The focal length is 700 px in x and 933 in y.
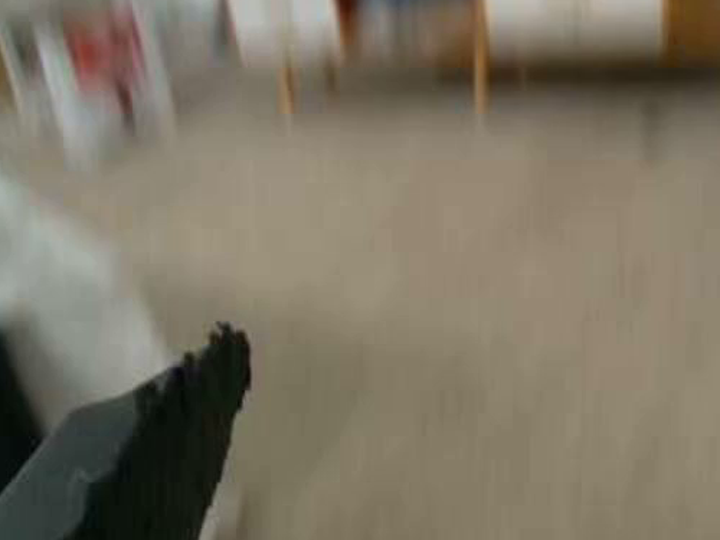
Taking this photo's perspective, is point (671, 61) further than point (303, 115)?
No

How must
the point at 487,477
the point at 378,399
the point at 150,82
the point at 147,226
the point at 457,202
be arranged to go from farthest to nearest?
the point at 150,82, the point at 147,226, the point at 457,202, the point at 378,399, the point at 487,477

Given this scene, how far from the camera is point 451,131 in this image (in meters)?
1.741

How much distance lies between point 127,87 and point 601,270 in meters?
1.892

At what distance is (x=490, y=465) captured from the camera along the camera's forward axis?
2.626 ft

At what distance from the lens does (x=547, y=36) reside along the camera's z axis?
1544 millimetres

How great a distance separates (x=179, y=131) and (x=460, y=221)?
4.712 feet

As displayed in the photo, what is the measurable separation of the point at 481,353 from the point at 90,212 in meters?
1.427

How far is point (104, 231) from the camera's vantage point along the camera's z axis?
1.905 meters

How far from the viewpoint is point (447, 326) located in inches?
42.17

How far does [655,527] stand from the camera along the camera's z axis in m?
0.652

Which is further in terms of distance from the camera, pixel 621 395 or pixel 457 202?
pixel 457 202

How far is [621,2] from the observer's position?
4.559 ft

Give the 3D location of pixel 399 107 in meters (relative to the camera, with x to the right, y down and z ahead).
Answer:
(0.123, -0.345, 2.030)

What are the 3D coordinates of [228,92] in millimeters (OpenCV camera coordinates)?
(-460, -483, 2744)

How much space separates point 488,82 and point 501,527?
1.279 metres

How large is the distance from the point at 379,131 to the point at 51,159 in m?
1.401

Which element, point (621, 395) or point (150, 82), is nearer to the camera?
point (621, 395)

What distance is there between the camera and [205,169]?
6.805 ft

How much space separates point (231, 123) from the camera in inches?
94.32

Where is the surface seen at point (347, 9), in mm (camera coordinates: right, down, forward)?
(-19, -521, 1959)

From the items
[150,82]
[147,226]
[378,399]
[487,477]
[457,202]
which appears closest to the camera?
[487,477]

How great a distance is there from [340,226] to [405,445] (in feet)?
2.168
